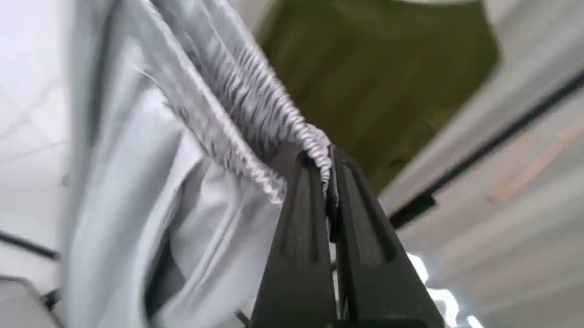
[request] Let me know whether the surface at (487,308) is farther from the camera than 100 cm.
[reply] yes
